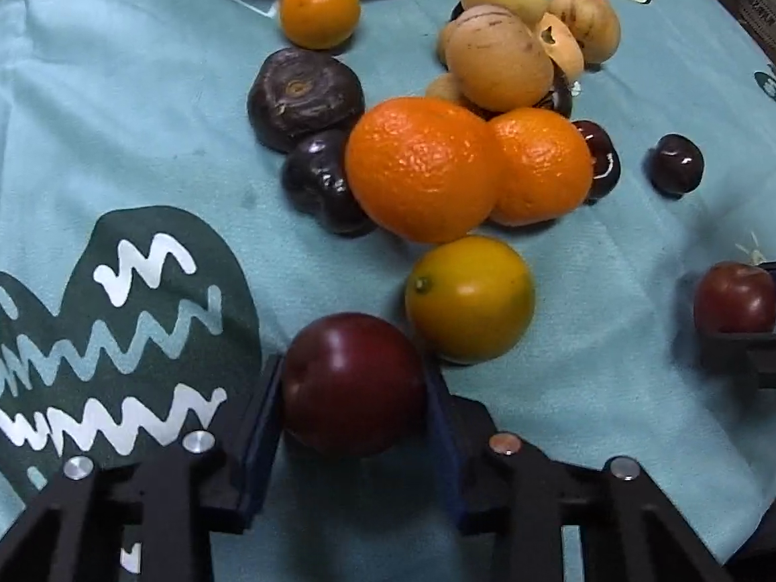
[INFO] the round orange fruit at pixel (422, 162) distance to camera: 10 cm.
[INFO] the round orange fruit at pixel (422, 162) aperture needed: 4 cm.
